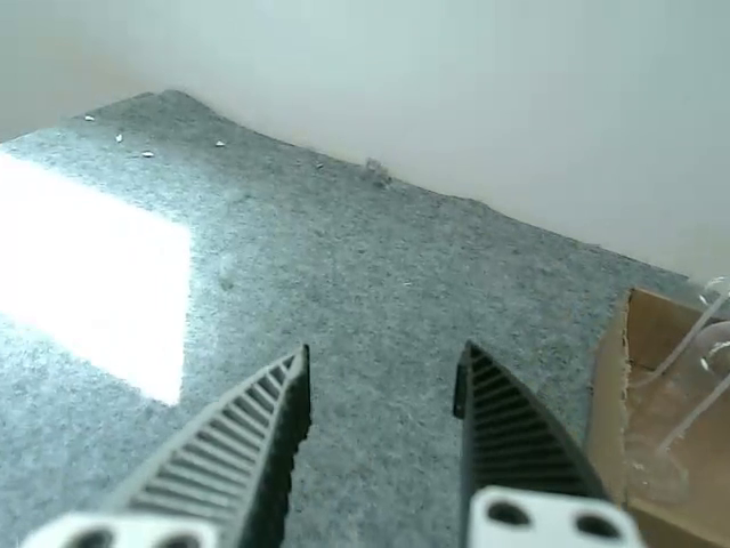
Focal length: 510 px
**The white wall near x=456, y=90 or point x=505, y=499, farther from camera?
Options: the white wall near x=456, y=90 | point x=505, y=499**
the white wall near x=456, y=90

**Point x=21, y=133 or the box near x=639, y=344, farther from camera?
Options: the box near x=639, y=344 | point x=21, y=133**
point x=21, y=133

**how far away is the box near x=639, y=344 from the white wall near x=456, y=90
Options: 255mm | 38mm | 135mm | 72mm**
255mm

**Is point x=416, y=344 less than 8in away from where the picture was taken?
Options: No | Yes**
No

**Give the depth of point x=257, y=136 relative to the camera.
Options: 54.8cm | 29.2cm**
54.8cm

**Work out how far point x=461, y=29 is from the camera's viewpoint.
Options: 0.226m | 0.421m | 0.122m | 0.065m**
0.421m

